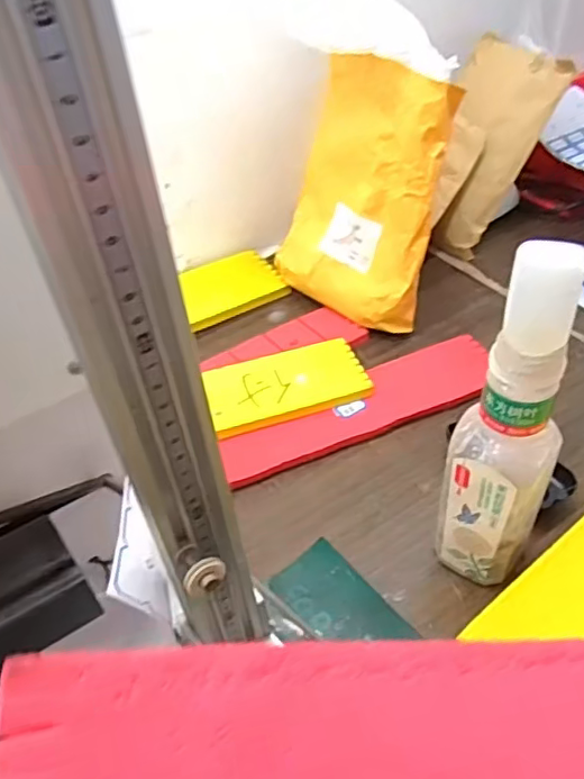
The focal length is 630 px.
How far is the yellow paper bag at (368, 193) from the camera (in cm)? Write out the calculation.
Endpoints: (403, 64), (338, 313)
True span ≈ 24.8 cm
Span in pixels = sqrt((403 - 338)^2 + (313 - 64)^2) = 257 px
Distance = focal length * true span / span in pixels = 630 * 24.8 / 257 = 60.8 cm
